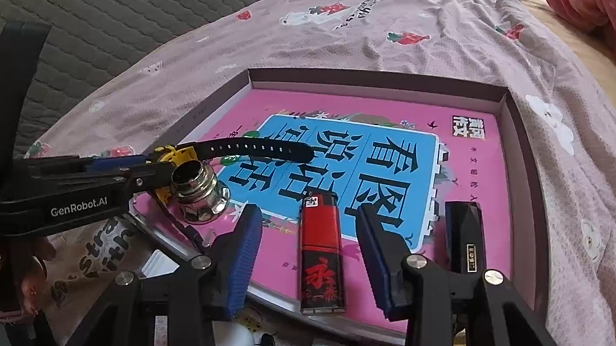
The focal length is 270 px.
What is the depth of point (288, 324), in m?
0.12
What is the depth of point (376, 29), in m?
0.44
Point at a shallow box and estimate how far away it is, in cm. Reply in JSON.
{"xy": [518, 142], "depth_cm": 16.1}
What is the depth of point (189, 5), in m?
0.71
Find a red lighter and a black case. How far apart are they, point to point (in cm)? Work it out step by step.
Red lighter: pixel (321, 255), depth: about 13.5 cm
Black case: pixel (463, 233), depth: about 11.6 cm
Gap in the image plane: about 7.4 cm
Depth gap = 13.5 - 11.6 = 1.9 cm
Total distance = sqrt(gap in the image plane^2 + depth gap^2) = sqrt(7.4^2 + 1.9^2) = 7.6 cm
